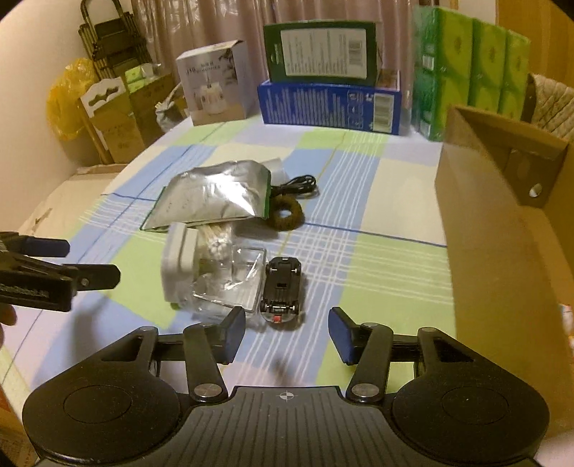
proximity winner pixel (288,73) vs pixel (258,189) = pixel (258,189)
closest between pixel (257,307) and pixel (373,223) = pixel (257,307)
more distant: pixel (291,131) or pixel (472,282) = pixel (291,131)
distance camera to pixel (179,102) (m) = 1.003
measured distance pixel (179,102) to pixel (288,73) (m) = 0.819
